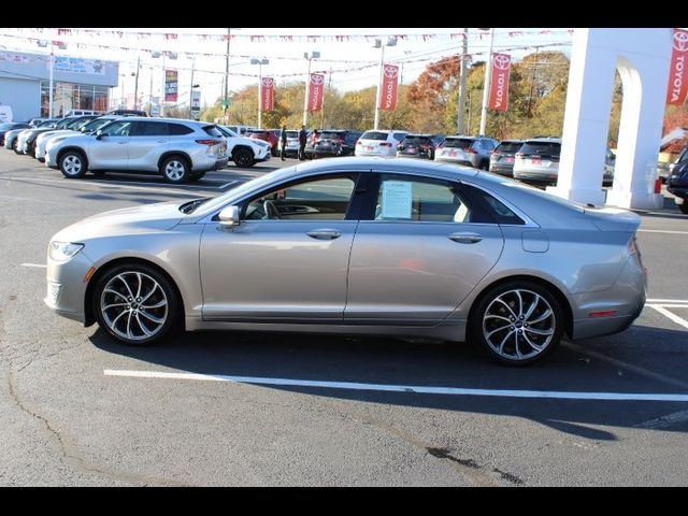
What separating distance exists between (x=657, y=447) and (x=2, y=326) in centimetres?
512

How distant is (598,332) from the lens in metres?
5.48

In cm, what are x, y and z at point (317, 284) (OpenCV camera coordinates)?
(-20, 20, 531)

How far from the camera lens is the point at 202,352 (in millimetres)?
5578

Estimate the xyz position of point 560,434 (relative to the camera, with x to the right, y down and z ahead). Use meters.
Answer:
(1.32, 1.07, 4.29)

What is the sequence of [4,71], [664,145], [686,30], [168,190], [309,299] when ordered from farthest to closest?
[4,71] > [664,145] > [686,30] > [168,190] > [309,299]

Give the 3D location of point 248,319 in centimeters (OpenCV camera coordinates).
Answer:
(-73, 47, 539)

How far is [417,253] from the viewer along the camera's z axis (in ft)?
17.3

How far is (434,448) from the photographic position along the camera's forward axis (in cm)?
404

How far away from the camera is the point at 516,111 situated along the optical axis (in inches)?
2359

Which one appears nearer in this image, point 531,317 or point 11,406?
point 11,406

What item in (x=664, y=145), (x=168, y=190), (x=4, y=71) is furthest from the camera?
(x=4, y=71)

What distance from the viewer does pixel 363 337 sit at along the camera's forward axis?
6.09 meters

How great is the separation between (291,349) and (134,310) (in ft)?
4.18

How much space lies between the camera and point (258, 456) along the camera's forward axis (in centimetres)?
386

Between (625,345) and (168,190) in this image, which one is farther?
(168,190)

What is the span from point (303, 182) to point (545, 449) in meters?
2.72

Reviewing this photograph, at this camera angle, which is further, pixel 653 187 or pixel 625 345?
pixel 653 187

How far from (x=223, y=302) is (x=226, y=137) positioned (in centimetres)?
2150

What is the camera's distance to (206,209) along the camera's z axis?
5.55 meters

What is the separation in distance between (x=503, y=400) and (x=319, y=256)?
1675mm

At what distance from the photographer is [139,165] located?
1848cm

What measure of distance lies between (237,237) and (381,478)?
2.37 meters
